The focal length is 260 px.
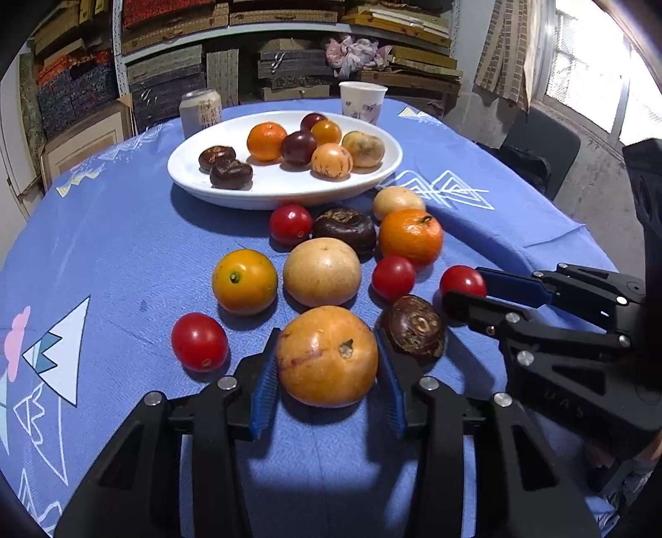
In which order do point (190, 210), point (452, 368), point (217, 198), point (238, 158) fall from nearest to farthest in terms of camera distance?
point (452, 368) < point (217, 198) < point (190, 210) < point (238, 158)

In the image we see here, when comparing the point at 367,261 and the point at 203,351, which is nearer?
the point at 203,351

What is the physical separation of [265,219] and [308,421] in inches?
6.08

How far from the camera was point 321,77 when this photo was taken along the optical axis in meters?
1.03

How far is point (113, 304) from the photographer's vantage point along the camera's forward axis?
0.452 ft

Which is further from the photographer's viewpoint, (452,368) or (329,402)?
(452,368)

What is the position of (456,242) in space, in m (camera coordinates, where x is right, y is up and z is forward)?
(0.112, 0.026, 0.199)

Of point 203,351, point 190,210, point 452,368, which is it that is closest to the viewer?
point 203,351

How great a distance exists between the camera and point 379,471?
0.298 feet

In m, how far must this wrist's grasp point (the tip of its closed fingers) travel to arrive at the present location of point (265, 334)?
0.04

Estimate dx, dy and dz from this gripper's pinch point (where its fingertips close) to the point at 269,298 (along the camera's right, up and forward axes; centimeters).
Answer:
(-3.1, 2.1, 0.3)

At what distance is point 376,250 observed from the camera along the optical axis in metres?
0.18

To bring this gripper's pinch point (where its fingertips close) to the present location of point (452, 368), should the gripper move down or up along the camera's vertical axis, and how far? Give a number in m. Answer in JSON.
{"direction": "down", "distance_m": 0.021}

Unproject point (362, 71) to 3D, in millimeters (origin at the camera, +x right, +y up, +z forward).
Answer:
(174, 994, 962)

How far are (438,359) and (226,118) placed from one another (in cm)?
49.1

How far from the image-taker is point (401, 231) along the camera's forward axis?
0.15 metres

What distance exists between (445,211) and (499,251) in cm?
5.9

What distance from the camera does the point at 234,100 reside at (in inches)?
39.94

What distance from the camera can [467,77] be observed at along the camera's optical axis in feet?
3.53

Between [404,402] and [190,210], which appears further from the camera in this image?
[190,210]

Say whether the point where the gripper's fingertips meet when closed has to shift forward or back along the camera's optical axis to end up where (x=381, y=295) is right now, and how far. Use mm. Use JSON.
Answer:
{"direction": "forward", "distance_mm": 20}

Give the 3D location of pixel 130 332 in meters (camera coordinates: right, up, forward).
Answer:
(-0.128, -0.040, 0.126)

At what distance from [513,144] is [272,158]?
133.2cm

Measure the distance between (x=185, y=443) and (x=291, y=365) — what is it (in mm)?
86

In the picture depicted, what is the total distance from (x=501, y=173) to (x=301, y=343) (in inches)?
16.45

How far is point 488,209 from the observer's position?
23.8 centimetres

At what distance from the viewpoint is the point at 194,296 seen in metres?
0.15
